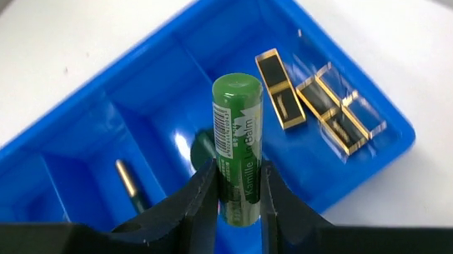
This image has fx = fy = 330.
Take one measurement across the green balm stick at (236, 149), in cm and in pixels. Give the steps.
True size ~ 1.7 cm
Edge pixels: (216, 149), (261, 149)
Size in pixels = 261 - 216 = 45 px
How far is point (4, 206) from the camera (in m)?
0.320
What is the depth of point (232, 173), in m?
0.125
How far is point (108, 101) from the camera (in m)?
0.291
